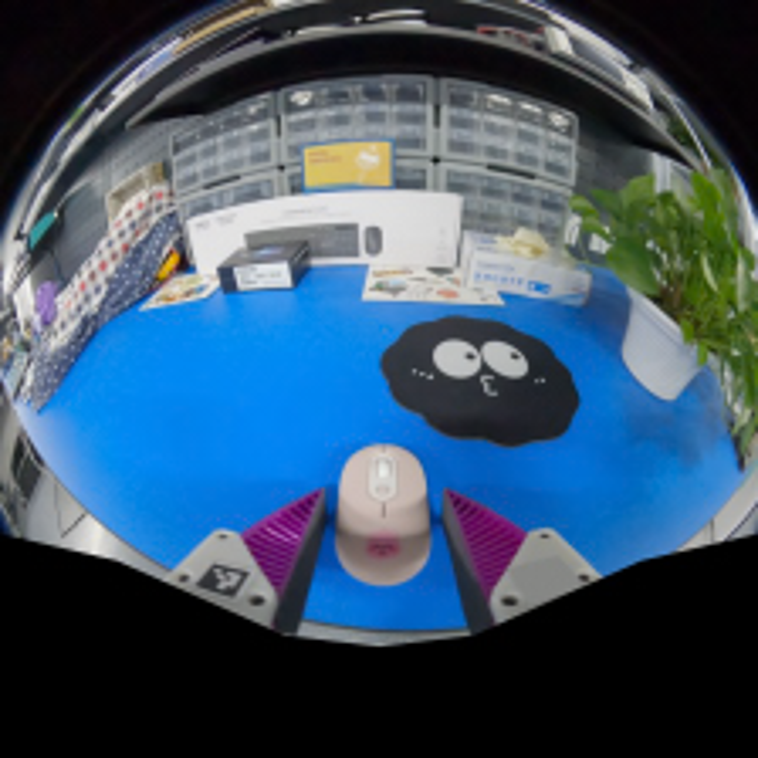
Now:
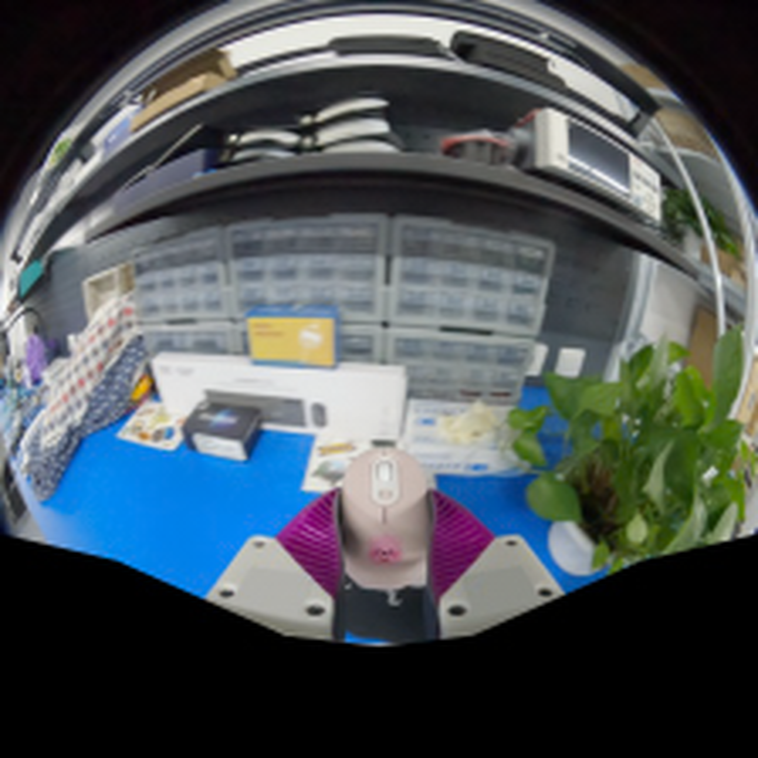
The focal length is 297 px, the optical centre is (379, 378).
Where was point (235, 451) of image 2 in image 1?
[282, 277]
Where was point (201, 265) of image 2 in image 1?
[249, 126]
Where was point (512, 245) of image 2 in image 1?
[543, 109]
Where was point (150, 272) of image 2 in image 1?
[190, 146]
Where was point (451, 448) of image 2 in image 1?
[515, 259]
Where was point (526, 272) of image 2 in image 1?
[557, 133]
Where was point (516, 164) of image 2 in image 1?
[536, 52]
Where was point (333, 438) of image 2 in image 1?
[388, 264]
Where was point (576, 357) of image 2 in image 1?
hidden
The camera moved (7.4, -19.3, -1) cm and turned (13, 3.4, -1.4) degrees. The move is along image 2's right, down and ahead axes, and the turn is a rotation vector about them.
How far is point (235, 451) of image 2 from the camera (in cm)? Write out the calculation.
Match in image 1: (282, 277)
Lens distortion: too large to triangulate
Depth ≈ 46.5 cm
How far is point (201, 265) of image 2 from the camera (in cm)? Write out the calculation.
Match in image 1: (249, 126)
Lens distortion: too large to triangulate
Depth ≈ 46.5 cm
